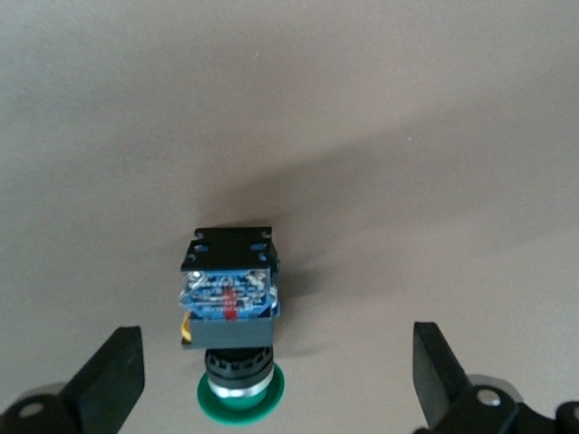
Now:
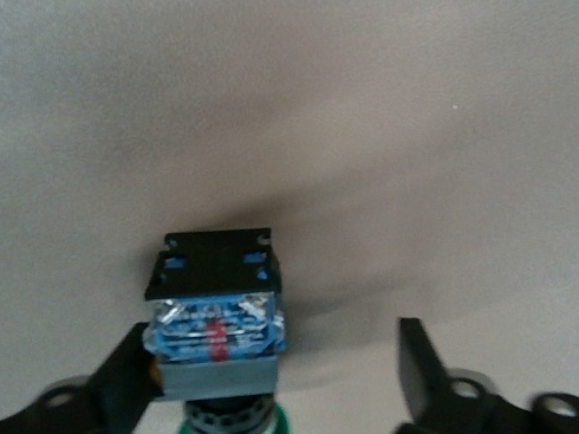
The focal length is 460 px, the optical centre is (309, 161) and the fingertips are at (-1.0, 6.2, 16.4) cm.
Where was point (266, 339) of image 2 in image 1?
[264, 304]
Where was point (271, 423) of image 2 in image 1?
[270, 373]
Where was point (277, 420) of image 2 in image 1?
[273, 371]
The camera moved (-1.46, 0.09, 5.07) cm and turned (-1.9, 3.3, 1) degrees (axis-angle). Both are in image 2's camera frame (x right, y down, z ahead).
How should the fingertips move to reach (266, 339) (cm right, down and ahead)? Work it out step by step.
In image 1: (264, 304)
Lens distortion: small
With the camera's turn undone = (264, 304) rotated by (1.9, -3.3, -1) degrees = (240, 289)
Parallax in y = 289 - 339 = -50 px
Pixels from centre = 289 - 161 = 128 px
Depth = (focal length * move down - pixels from centre * move ahead) / parallax = (460 * 0.09 - 128 * 5.07) / (-50) = (41.4 - 648.96) / (-50) = -607.56 / (-50) = 12.2 cm
Right of the camera = (x - centre x) * depth / focal length = (266 - 309) * 12.2 / 460 = -1.1 cm
Down from the camera = (y - centre y) * depth / focal length = (339 - 161) * 12.2 / 460 = 4.7 cm
Offset = (right, down, depth) - fingertips = (-1.1, 4.7, 12.2) - (-1.0, 6.2, 16.4) = (-0.1, -1.5, -4.2) cm
Is that point where the fingertips would close? no
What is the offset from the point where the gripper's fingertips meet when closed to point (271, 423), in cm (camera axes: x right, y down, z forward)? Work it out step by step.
In image 1: (270, 373)
Lens distortion: small
With the camera's turn undone = (270, 373) rotated by (1.9, -3.3, -1) degrees = (247, 357)
Parallax in y = 357 - 423 = -66 px
Pixels from centre = 357 - 161 = 196 px
Depth = (focal length * move down - pixels from centre * move ahead) / parallax = (460 * 0.09 - 196 * 5.07) / (-66) = (41.4 - 993.72) / (-66) = -952.32 / (-66) = 14.4 cm
Right of the camera = (x - centre x) * depth / focal length = (271 - 309) * 14.4 / 460 = -1.2 cm
Down from the camera = (y - centre y) * depth / focal length = (423 - 161) * 14.4 / 460 = 8.2 cm
Offset = (right, down, depth) - fingertips = (-1.2, 8.2, 14.4) - (-1.0, 6.2, 16.4) = (-0.2, 2.0, -2.0) cm
Is that point where the fingertips would close? no
